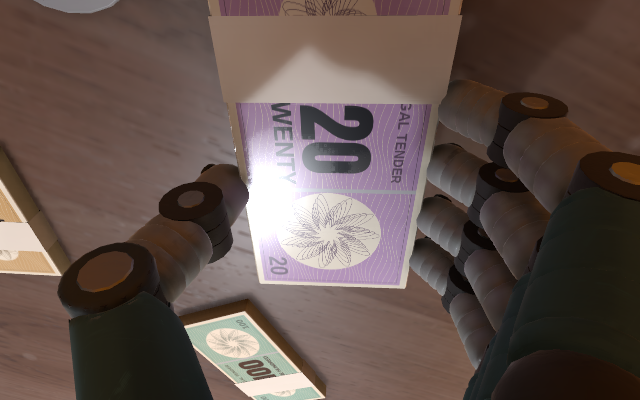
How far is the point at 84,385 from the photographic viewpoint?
7.6 centimetres

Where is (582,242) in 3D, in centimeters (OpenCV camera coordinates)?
(4.1, 0.7, 5.8)

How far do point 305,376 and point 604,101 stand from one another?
0.285m

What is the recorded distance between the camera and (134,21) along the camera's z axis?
0.164 meters

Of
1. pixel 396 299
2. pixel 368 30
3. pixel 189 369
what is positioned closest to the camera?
pixel 189 369

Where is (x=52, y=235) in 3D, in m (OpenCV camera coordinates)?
(-0.177, 0.023, 0.249)

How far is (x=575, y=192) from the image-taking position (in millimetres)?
72

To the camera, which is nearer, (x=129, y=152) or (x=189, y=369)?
(x=189, y=369)

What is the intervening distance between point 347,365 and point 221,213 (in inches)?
10.12

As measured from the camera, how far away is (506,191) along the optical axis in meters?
0.107

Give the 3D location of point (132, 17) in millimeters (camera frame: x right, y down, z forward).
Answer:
(-81, -79, 163)

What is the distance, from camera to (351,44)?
0.348 ft

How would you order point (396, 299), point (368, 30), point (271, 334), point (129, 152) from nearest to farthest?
1. point (368, 30)
2. point (129, 152)
3. point (396, 299)
4. point (271, 334)

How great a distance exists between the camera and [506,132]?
0.099 metres

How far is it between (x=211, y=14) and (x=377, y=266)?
0.372ft

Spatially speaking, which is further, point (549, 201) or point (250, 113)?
point (250, 113)

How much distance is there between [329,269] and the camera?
0.166 m

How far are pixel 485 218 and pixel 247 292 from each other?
204 millimetres

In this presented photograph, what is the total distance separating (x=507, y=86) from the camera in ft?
0.559

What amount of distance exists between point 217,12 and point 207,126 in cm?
9.6

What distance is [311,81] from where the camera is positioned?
0.113 meters

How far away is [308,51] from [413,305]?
21.5 centimetres

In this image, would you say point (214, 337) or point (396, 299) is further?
point (214, 337)
